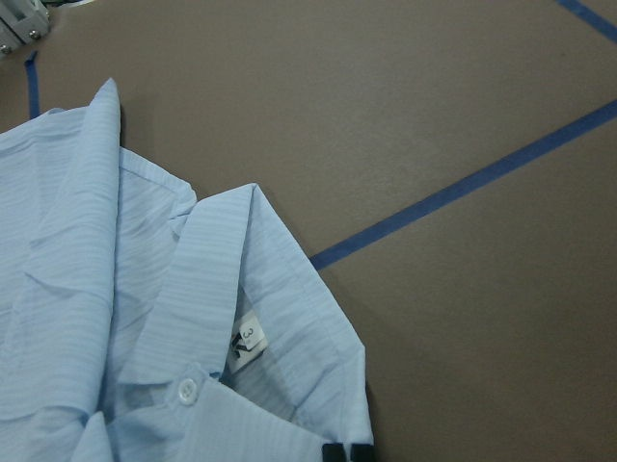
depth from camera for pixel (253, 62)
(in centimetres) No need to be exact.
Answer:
36 centimetres.
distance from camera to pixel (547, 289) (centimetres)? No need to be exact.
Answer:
22 centimetres.
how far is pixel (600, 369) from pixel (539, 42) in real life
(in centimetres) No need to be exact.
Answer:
21 centimetres.
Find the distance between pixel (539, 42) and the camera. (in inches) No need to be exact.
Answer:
11 inches.
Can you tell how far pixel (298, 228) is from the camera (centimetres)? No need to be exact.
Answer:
27 centimetres.
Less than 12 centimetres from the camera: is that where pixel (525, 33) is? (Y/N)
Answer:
N.
